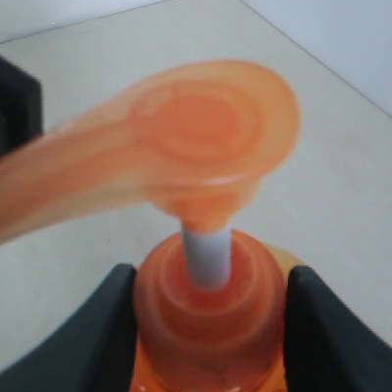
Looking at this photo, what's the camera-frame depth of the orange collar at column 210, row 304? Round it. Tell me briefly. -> Approximately 4 inches.
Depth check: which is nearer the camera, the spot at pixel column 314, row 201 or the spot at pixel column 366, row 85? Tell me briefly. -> Pretty sure it's the spot at pixel column 314, row 201.
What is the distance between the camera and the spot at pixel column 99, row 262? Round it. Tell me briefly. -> It's roughly 16 inches from the lens.
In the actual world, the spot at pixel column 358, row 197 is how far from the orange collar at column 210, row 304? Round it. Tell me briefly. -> Somewhere around 15 inches.
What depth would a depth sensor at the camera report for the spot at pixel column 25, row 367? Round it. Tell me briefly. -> About 3 inches.
